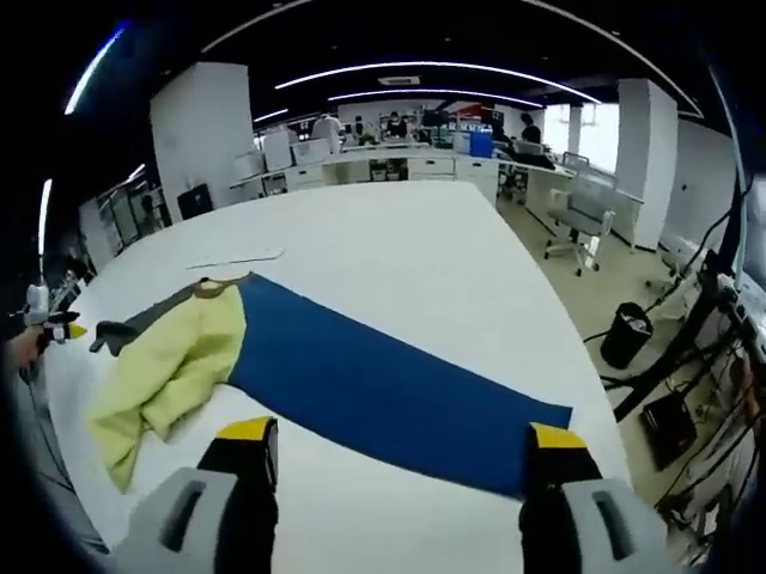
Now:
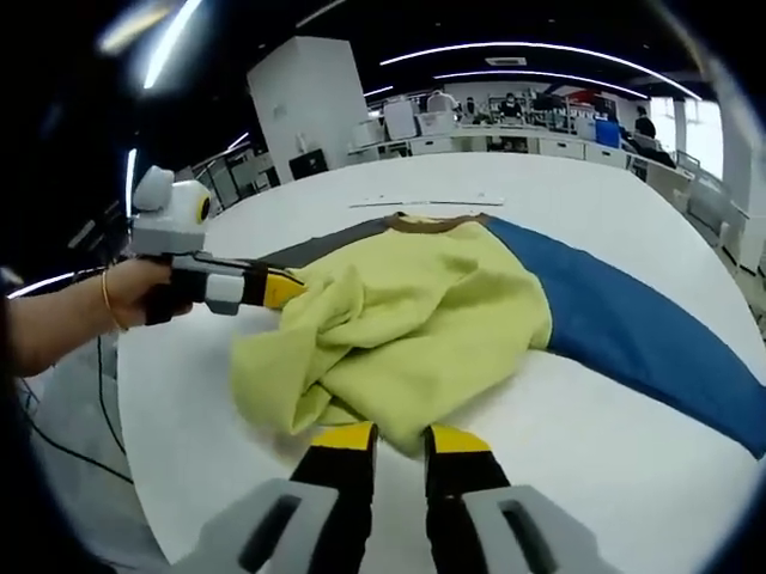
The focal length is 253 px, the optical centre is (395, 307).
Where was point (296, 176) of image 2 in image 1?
[182, 213]
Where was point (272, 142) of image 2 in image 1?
[164, 176]
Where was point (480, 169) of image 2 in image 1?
[298, 213]
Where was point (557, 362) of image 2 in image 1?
[228, 391]
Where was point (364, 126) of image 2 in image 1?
[244, 158]
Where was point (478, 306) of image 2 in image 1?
[202, 356]
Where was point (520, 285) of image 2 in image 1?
[224, 339]
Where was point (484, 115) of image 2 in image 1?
[369, 136]
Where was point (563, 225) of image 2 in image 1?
[311, 271]
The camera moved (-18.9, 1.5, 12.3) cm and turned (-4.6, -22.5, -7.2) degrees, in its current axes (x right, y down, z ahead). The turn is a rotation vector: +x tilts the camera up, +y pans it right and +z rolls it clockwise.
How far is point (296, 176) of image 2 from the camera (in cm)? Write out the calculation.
Same point in image 1: (182, 213)
Lens distortion: too large to triangulate
Depth by eye ≈ 240.9 cm
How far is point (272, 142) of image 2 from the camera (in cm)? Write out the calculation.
Same point in image 1: (164, 176)
Lens distortion: too large to triangulate
Depth by eye ≈ 244.7 cm
